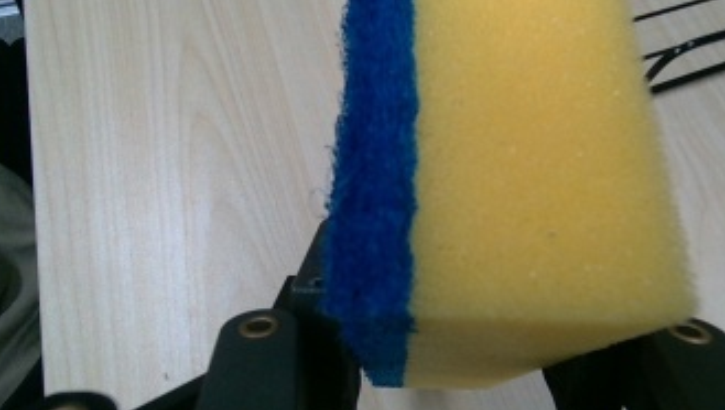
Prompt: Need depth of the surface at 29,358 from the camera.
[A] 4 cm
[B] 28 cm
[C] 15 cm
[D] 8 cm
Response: B

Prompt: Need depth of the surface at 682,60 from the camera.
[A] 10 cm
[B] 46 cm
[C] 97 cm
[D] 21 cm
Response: D

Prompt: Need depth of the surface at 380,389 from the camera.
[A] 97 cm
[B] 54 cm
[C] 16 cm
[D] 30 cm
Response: C

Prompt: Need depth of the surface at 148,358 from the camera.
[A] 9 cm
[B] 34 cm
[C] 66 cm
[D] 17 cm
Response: D

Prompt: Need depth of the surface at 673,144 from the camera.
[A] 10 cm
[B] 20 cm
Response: B

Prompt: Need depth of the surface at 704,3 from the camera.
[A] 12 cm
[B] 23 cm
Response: B

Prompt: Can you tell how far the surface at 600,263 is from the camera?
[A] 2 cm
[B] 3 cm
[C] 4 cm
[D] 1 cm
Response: C

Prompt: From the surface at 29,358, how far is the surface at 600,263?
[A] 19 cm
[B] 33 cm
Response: B

